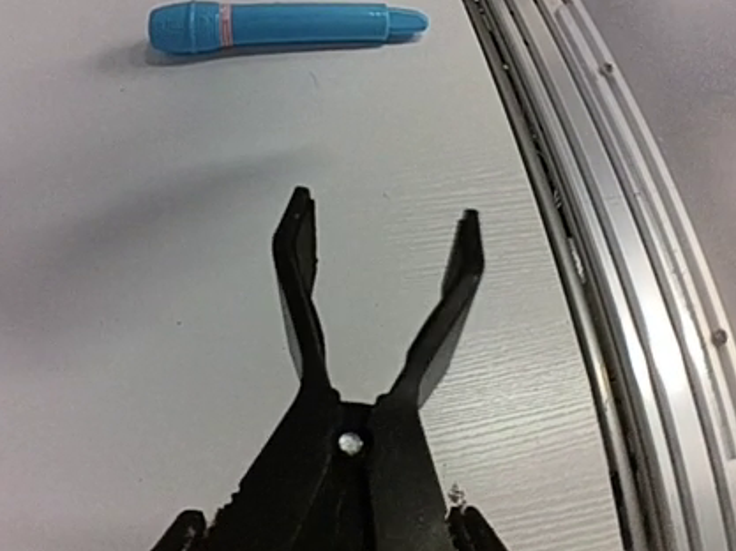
- Say the depth of the light blue microphone at (285, 27).
- I'd estimate 18.1 in.
- What's the camera depth reading for the metal rail at (611, 258)?
- The depth is 15.7 in.
- Which one is more distant from the lens: the spot at pixel (456, 62) or the spot at pixel (634, 440)?
- The spot at pixel (456, 62) is farther.
- Taking the spot at pixel (368, 460) as the reference, how far behind it is the spot at pixel (156, 414) in depth?
- Around 10.2 in deeper.
- Need depth of the spot at pixel (659, 454) from the camera.
- Looks like 13.6 in.
